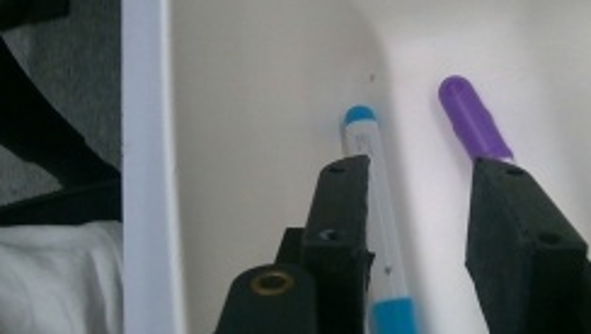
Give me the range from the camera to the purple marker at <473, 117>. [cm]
22.1
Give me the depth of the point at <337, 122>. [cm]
23.2
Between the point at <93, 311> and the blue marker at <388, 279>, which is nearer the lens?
blue marker at <388, 279>
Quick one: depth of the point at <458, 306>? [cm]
21.3
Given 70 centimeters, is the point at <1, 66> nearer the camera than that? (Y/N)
Y
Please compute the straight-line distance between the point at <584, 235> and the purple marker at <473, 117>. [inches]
2.7
